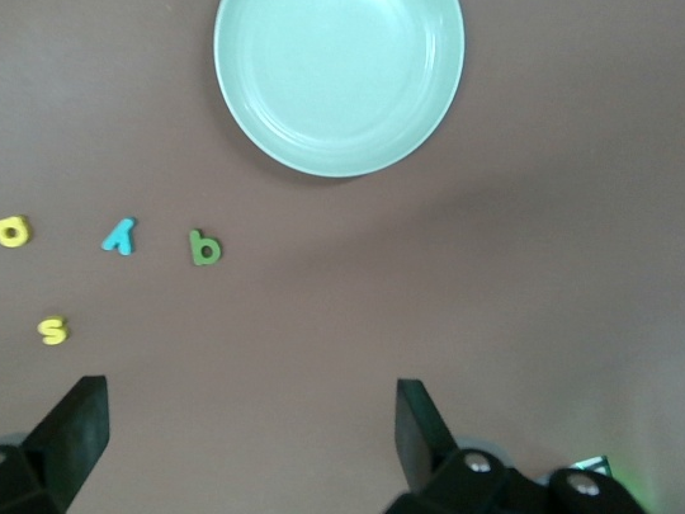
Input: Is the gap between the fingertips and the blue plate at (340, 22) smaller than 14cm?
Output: No.
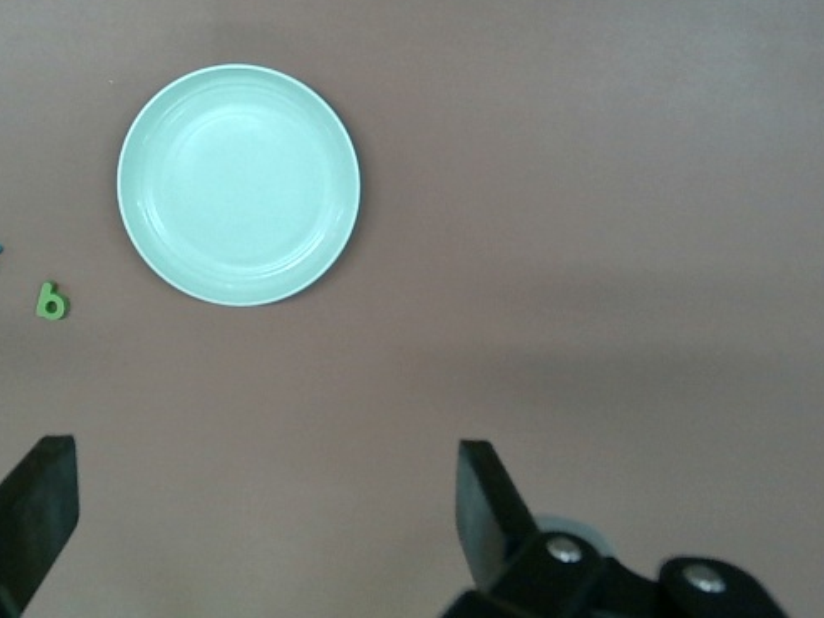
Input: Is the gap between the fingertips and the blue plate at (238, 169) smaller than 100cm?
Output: Yes.
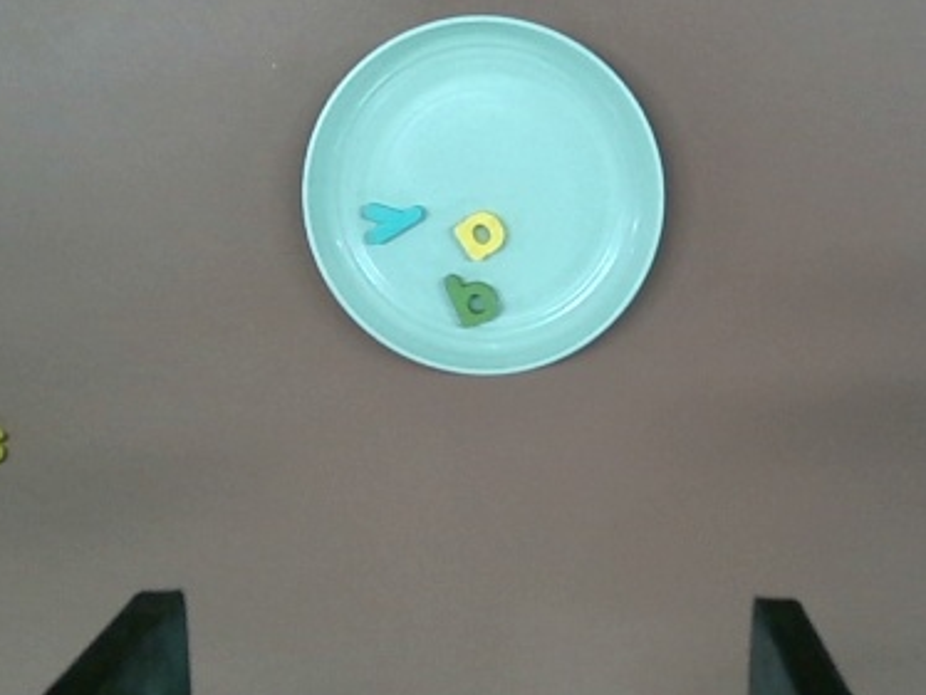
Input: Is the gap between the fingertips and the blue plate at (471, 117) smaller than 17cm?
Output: No.
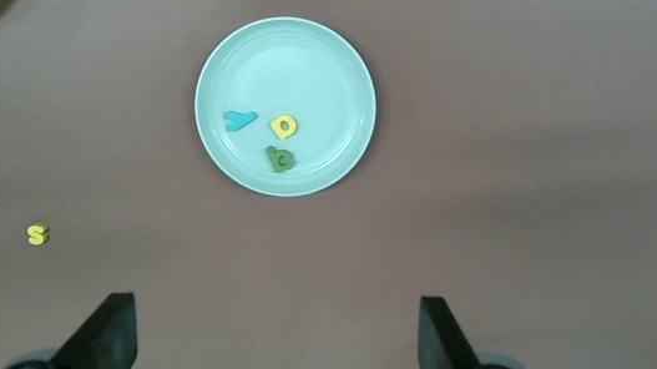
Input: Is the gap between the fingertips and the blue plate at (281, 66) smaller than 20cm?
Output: No.
